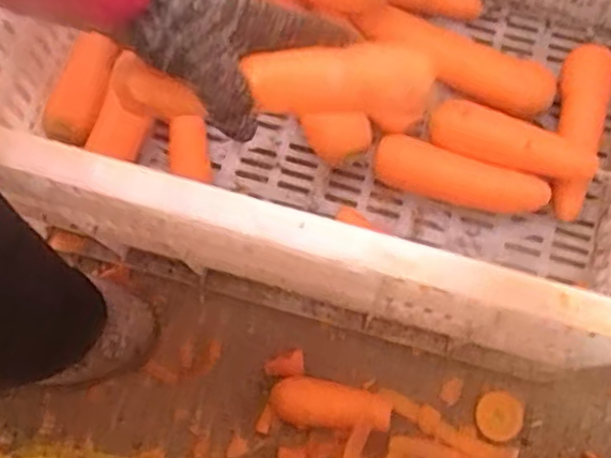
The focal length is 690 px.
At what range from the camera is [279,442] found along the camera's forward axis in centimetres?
55.2

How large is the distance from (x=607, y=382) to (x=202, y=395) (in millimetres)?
333

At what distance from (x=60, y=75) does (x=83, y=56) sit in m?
0.027

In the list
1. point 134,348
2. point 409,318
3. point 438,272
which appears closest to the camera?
point 438,272

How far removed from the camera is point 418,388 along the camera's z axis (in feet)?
1.849

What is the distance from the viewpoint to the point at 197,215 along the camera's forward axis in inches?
12.12

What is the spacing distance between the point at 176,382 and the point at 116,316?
0.076 meters

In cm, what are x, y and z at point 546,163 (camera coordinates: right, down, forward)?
(19.6, -5.4, 55.4)

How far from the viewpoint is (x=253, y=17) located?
0.390 m

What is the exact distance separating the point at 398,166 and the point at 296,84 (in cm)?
22.1

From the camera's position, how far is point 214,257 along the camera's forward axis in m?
0.495

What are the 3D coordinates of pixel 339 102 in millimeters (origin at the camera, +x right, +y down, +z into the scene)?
(20, -72, 390)

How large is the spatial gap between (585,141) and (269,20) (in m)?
0.297

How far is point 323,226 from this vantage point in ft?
0.996

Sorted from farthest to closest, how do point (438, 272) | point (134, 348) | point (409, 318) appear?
1. point (134, 348)
2. point (409, 318)
3. point (438, 272)

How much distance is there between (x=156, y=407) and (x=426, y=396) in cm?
22.3

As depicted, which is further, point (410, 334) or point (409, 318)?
point (410, 334)

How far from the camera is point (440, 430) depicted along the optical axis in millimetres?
556

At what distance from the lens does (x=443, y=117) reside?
0.578 meters

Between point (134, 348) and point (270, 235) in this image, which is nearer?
point (270, 235)

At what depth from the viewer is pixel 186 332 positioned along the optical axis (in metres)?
0.577

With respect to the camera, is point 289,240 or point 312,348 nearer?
point 289,240

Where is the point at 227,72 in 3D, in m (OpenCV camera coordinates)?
(-0.041, -0.083, 0.366)
